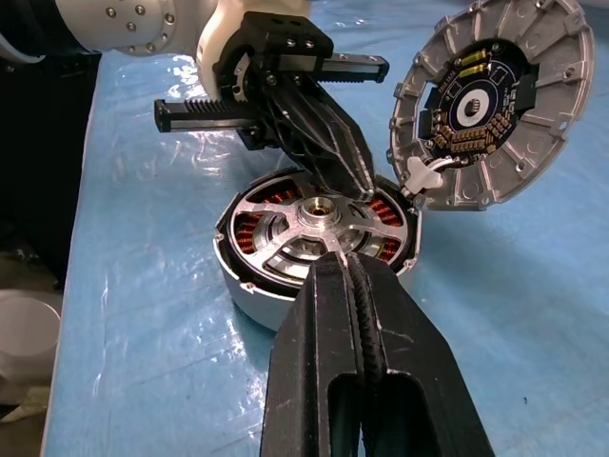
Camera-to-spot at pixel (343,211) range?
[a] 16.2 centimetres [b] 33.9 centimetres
[a]
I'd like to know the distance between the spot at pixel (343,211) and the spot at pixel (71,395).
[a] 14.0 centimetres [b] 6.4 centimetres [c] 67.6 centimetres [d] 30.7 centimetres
[a]
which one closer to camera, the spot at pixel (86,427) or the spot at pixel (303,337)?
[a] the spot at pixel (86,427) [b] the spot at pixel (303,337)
[b]
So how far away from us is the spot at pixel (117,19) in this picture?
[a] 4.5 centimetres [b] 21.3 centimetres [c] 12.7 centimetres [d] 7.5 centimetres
[b]
